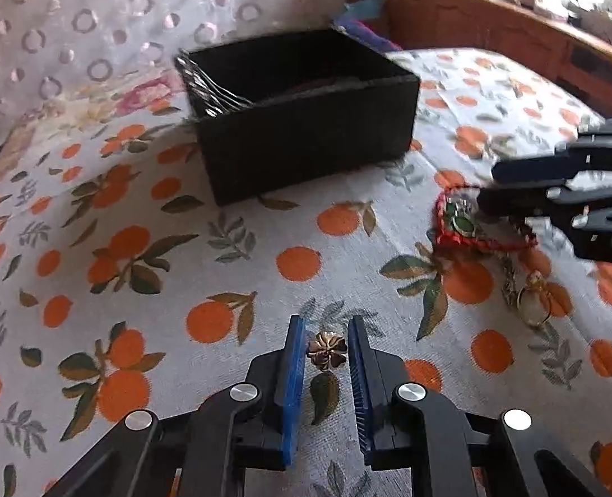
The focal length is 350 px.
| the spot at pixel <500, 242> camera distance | 16.3 cm |
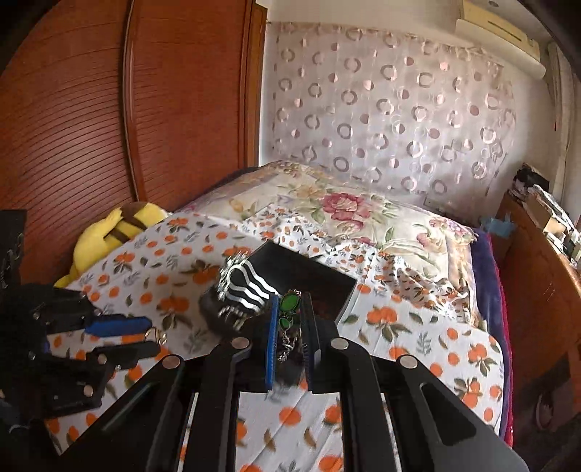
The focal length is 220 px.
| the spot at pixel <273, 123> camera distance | 203.9 cm |
